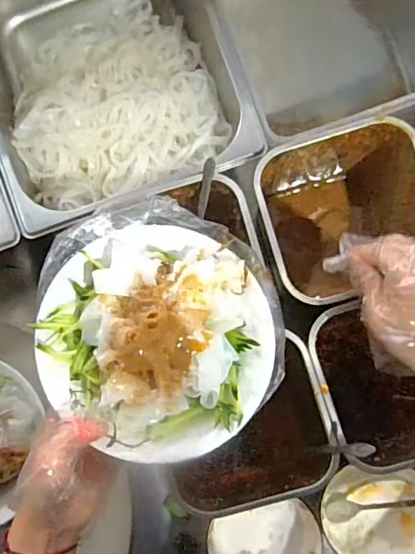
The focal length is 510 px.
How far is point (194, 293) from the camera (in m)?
0.357
